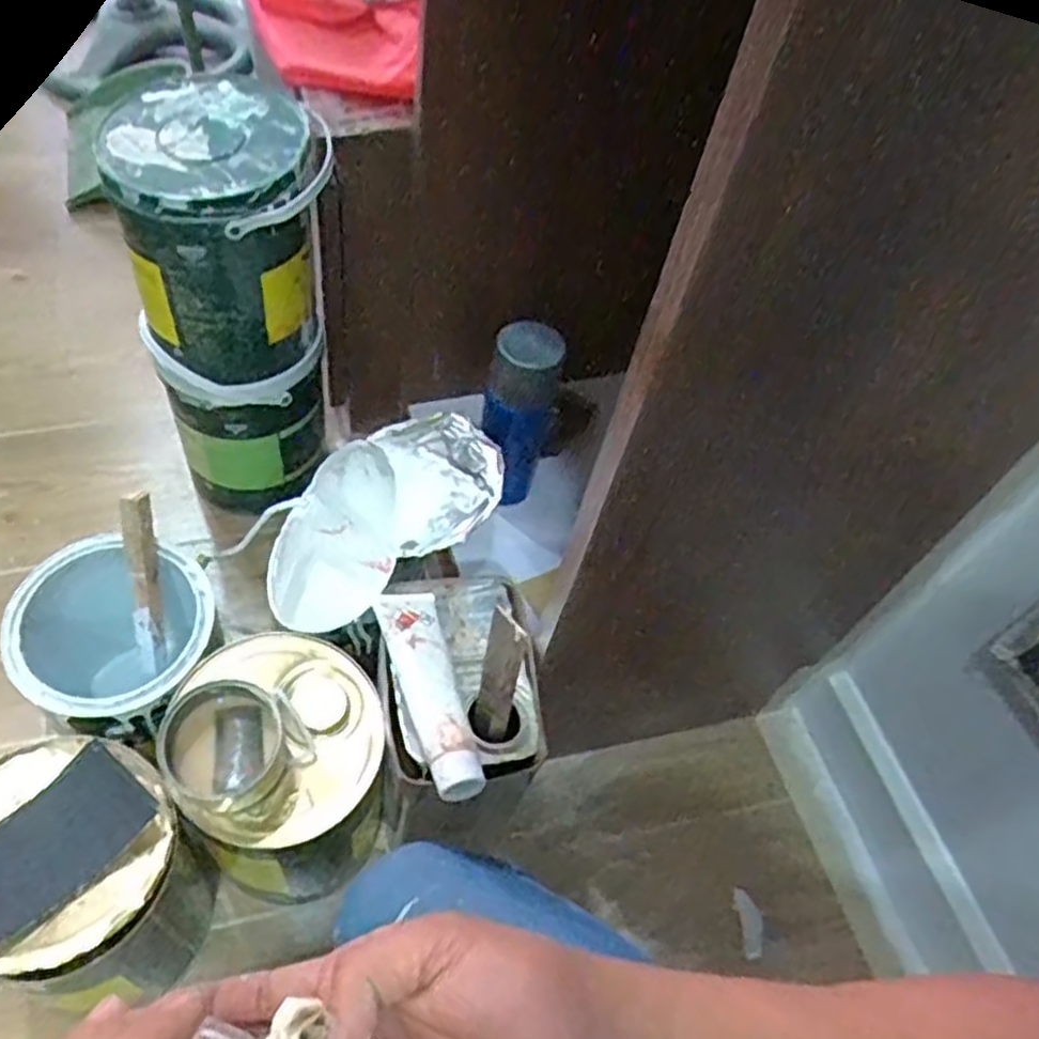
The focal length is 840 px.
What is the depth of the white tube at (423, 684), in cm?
60.2
